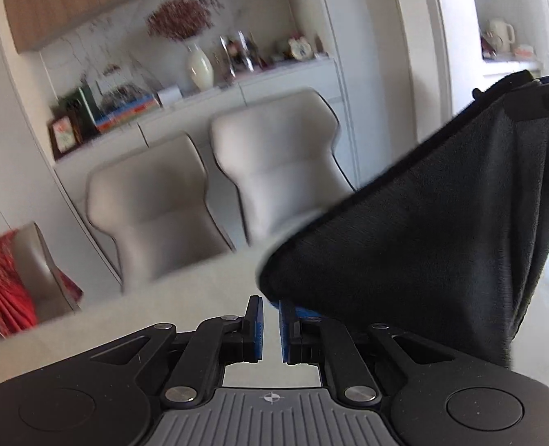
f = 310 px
nearer to lens (the spot at [451, 50] / the spot at [103, 269]): the spot at [451, 50]
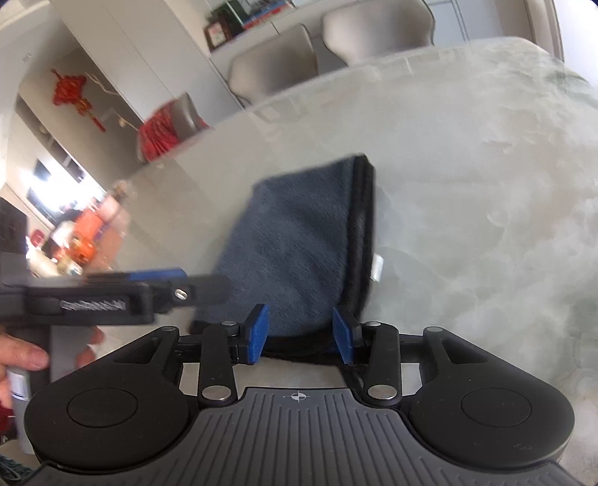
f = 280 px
nearer to lens (the spot at [484, 338] / the spot at [279, 109]): the spot at [484, 338]
